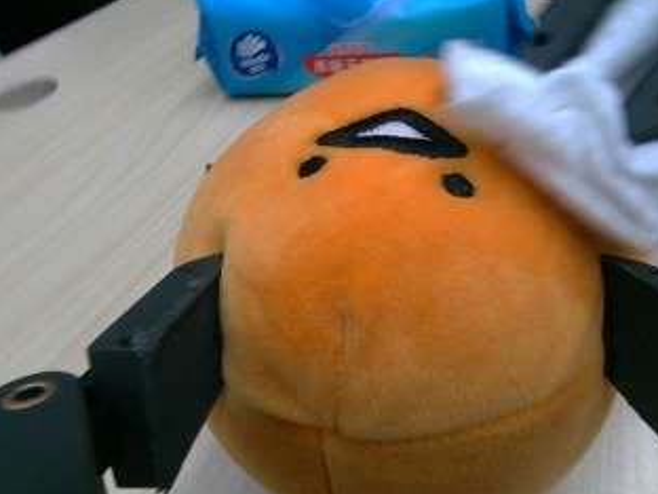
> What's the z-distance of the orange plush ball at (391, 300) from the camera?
About 2.7 inches
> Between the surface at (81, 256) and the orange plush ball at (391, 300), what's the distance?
About 8.4 inches
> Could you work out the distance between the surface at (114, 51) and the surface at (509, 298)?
About 17.3 inches
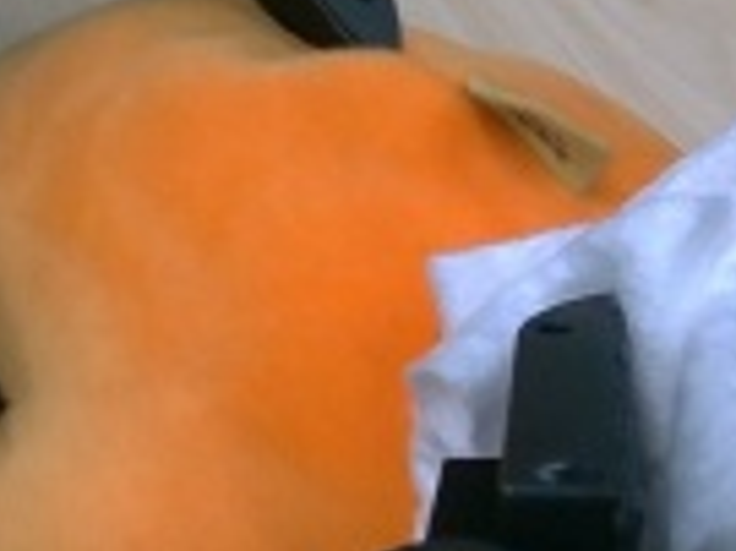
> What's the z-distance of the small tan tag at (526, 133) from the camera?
About 5.1 inches
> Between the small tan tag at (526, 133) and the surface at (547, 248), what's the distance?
About 0.9 inches
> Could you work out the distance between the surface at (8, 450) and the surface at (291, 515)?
About 1.7 inches
